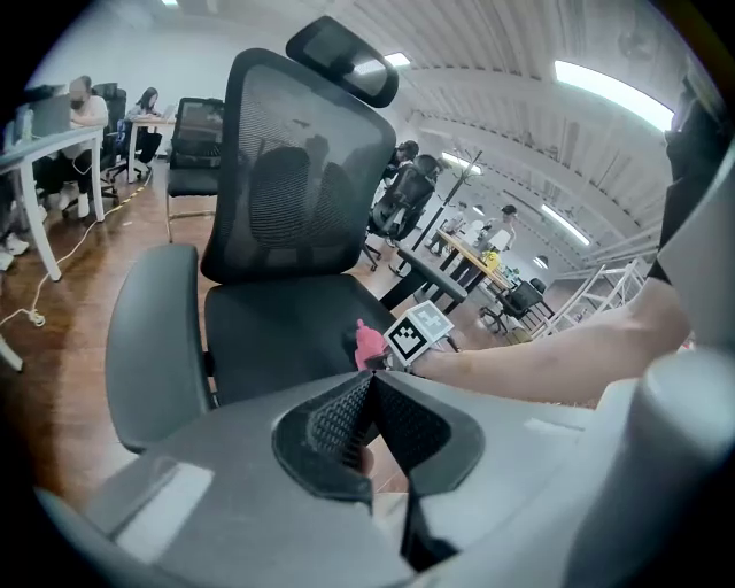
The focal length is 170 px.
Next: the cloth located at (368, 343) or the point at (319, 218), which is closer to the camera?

It looks like the cloth located at (368, 343) is nearer.

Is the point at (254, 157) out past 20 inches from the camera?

nope

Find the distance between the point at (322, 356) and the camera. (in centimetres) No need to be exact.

Its depth is about 35 centimetres.

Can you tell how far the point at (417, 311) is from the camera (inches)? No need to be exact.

The camera is 11 inches from the point at (417, 311).

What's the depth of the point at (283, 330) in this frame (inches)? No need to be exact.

14 inches from the camera.

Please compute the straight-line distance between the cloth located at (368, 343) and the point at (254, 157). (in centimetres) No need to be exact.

Somewhere around 47 centimetres.

